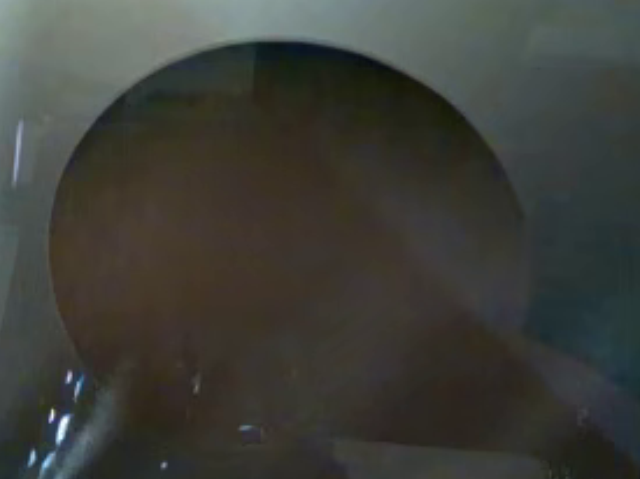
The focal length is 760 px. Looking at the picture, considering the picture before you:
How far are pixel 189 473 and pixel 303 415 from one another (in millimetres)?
16

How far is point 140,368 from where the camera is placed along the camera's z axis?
0.083 metres

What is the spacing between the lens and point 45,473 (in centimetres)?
8.7

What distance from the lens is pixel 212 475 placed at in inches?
3.42

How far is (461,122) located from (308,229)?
0.018 metres

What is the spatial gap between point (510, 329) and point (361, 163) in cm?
2.3

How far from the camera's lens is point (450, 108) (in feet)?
0.228

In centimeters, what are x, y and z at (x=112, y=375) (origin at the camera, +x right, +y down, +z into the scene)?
(-2.3, 1.5, 8.3)

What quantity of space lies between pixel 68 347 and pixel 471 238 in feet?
0.146

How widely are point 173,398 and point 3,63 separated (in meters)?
0.039

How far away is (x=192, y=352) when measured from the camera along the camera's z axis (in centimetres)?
8.2

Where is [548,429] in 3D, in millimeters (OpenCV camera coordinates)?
(24, 20, 80)

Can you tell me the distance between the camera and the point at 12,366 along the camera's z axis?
83 mm

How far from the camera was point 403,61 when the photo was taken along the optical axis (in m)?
0.069

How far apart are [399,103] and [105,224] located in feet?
0.106

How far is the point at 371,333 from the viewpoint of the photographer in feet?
0.260

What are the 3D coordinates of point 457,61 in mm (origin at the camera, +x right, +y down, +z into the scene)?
(12, -16, 68)

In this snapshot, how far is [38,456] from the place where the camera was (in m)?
0.086
